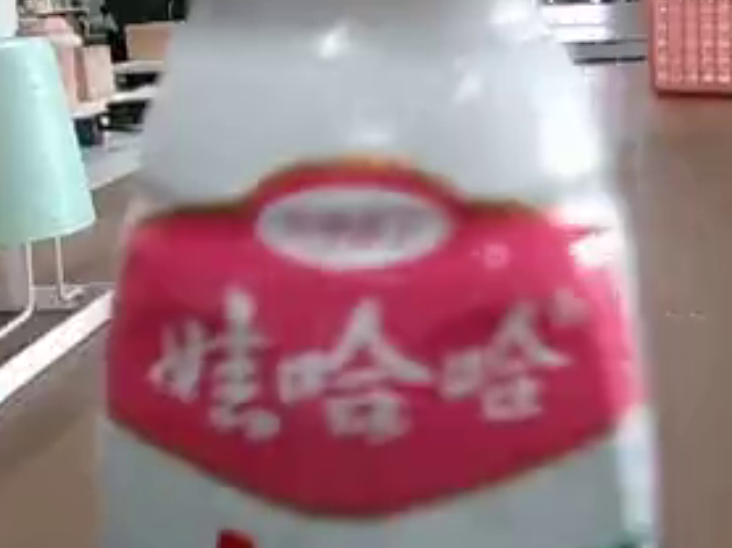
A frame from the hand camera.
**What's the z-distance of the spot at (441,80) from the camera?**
82 millimetres

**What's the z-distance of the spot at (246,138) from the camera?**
82 millimetres

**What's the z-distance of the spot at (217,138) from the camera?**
83 millimetres

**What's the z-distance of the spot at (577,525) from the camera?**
86 millimetres

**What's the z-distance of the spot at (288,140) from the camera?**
81 millimetres

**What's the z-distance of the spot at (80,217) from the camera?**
472 millimetres

